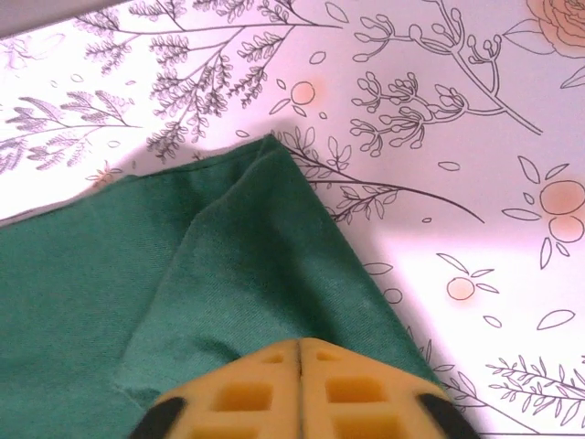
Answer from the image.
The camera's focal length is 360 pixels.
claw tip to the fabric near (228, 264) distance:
4.6 centimeters
